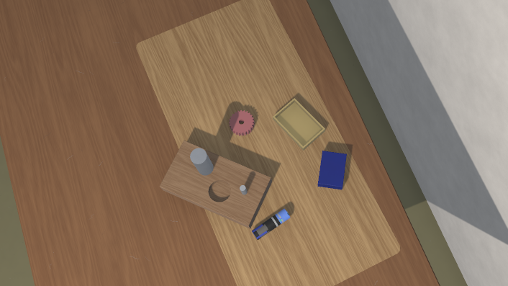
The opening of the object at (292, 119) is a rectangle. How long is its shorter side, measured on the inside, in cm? 5
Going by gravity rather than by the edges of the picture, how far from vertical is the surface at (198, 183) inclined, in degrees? 90
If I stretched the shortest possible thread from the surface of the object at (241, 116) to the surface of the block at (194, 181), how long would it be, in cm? 5
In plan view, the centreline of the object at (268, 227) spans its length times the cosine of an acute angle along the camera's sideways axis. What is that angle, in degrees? 33
